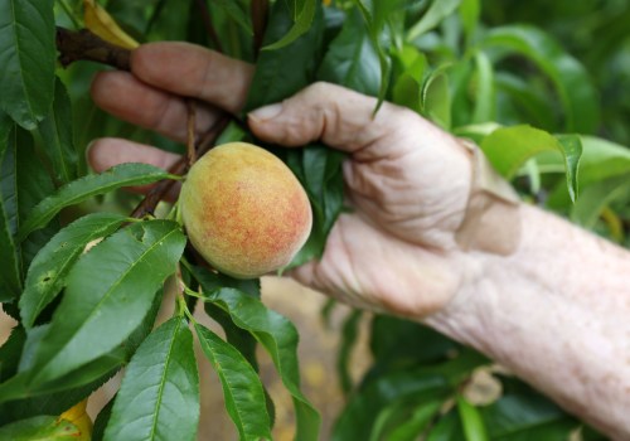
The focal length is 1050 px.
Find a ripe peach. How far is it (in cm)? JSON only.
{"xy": [245, 211], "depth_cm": 48.2}
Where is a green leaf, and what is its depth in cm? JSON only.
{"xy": [108, 296], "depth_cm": 41.0}
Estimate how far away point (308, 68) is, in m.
0.57
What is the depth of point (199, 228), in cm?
48.4
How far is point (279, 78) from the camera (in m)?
0.56
